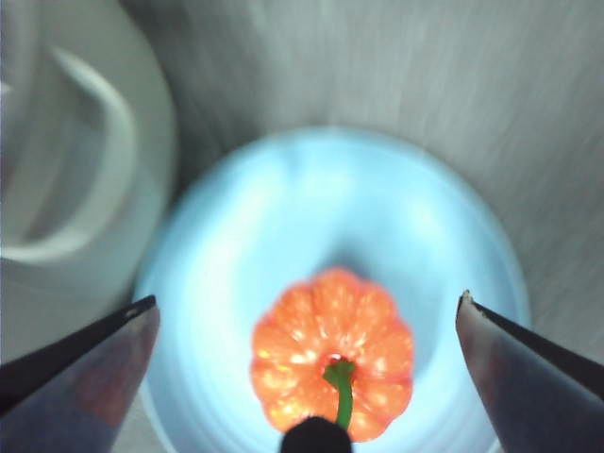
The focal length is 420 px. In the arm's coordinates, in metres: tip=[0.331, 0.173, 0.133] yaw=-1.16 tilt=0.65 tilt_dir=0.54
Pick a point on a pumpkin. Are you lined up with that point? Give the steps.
Pumpkin: at (332, 354)
Spot straight below the gripper: (321, 319)
Error right in the picture ≈ 0.004 m
Error up in the picture ≈ -0.015 m
Picture right, in the arm's axes = (cos(yaw), sin(yaw)) = (cos(-1.16), sin(-1.16)) = (0.399, -0.917)
Picture up, in the arm's axes = (-sin(yaw), cos(yaw)) = (0.917, 0.399)
Move = error right · picture right + error up · picture up = 0.004 · (0.399, -0.917) + (-0.015) · (0.917, 0.399) = (-0.012, -0.010) m
Goal = tip + move = (0.331, 0.173) + (-0.012, -0.010) = (0.319, 0.163) m
Length of the move = √((-0.012)² + (-0.010)²) = 0.016 m
Lined up (within 0.02 m)? 0.016 < 0.02, so yes
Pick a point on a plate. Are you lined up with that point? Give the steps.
Plate: at (311, 217)
Spot straight below the gripper: (321, 319)
Error right in the picture ≈ -0.009 m
Error up in the picture ≈ 0.064 m
Picture right, in the arm's axes = (cos(yaw), sin(yaw)) = (cos(-1.16), sin(-1.16)) = (0.399, -0.917)
Picture up, in the arm's axes = (-sin(yaw), cos(yaw)) = (0.917, 0.399)
Move = error right · picture right + error up · picture up = -0.009 · (0.399, -0.917) + 0.064 · (0.917, 0.399) = (0.055, 0.034) m
Goal = tip + move = (0.331, 0.173) + (0.055, 0.034) = (0.386, 0.207) m
Length of the move = √(0.055² + 0.034²) = 0.065 m
Lined up (within 0.02 m)? 0.065 ≥ 0.02, so no
